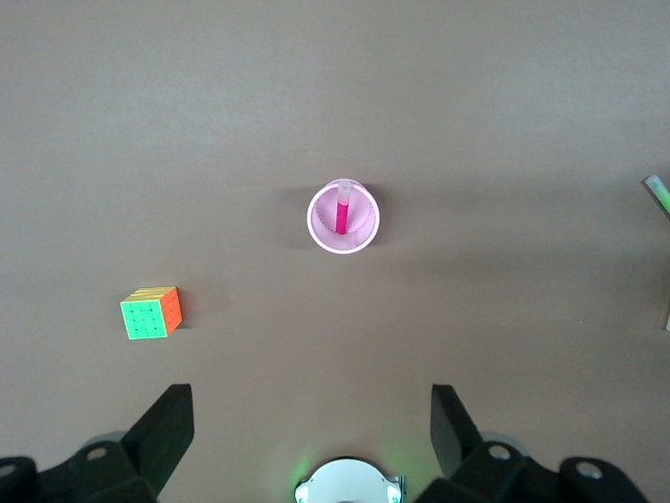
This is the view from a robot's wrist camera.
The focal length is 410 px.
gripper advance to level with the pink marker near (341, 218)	39.8 cm.
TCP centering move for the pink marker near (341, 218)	Right by 1.5 cm / up by 7.9 cm.
